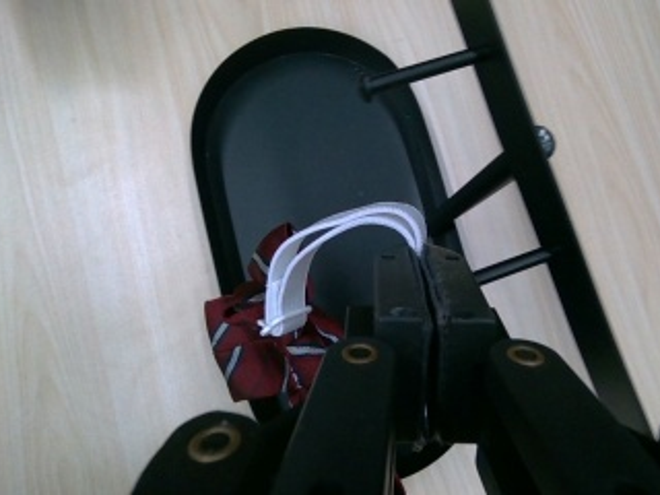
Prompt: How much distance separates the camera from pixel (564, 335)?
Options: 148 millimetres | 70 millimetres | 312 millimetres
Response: 312 millimetres

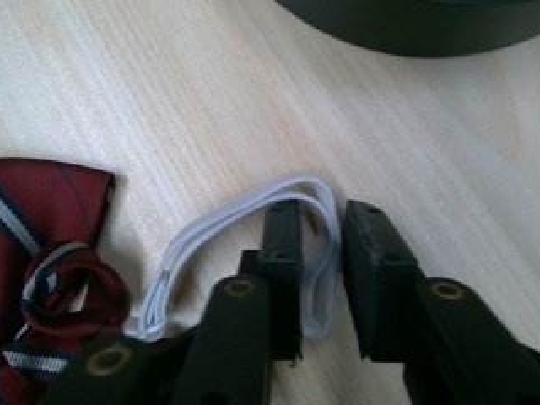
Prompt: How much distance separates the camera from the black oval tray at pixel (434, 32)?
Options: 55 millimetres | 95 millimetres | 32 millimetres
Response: 95 millimetres

